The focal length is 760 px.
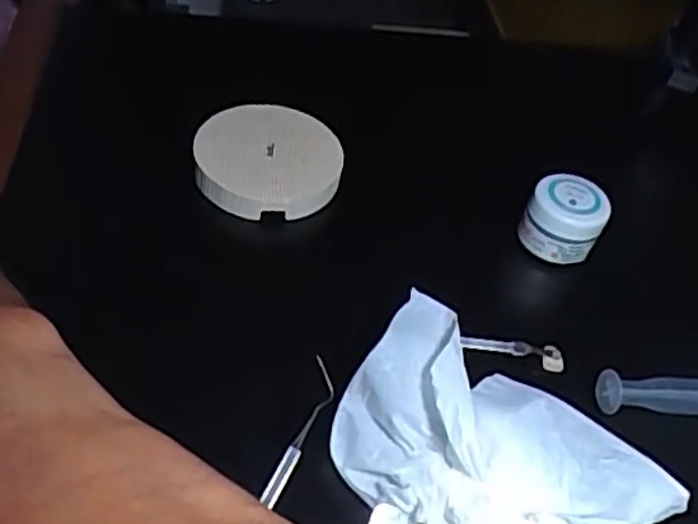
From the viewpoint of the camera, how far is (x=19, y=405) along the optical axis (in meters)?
0.15

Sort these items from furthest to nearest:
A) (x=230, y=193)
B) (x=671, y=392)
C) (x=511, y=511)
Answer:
(x=230, y=193) → (x=671, y=392) → (x=511, y=511)

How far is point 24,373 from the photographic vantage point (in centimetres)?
16.1

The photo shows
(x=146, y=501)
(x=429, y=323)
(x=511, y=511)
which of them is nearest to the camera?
(x=146, y=501)

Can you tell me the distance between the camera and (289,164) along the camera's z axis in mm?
350

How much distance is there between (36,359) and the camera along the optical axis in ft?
0.54

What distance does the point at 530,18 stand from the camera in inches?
27.22

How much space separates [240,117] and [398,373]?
175 millimetres

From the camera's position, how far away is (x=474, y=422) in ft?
0.85

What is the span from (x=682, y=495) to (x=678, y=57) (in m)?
0.30

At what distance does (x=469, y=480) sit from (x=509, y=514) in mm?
15

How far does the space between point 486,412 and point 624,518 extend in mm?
52

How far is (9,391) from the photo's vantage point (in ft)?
0.51

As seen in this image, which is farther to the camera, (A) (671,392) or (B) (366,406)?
(A) (671,392)

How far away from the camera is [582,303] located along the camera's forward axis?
0.70 meters

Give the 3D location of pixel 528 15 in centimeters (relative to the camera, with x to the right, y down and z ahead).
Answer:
(15.6, -21.6, 68.6)

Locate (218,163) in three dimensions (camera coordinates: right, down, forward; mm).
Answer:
(-61, -46, 349)

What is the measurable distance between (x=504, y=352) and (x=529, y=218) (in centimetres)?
6.8

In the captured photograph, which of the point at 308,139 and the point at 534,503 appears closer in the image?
the point at 534,503

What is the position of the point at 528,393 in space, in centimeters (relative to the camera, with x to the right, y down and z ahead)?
(6.2, 4.6, 26.9)

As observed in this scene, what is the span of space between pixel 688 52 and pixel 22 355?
0.42 metres

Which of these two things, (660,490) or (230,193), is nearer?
(660,490)

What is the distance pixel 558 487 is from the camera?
243 mm
